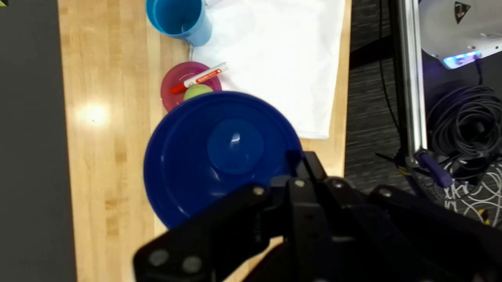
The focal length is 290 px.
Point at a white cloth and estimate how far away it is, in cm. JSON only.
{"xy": [275, 70], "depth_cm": 59.6}
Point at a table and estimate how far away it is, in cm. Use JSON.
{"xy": [102, 188], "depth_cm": 63.1}
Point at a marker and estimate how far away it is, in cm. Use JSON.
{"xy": [200, 78], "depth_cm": 53.8}
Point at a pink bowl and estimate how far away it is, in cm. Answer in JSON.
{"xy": [171, 78], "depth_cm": 55.6}
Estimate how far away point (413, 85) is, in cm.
59.1
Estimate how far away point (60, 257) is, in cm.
151.5
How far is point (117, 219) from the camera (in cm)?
63.8
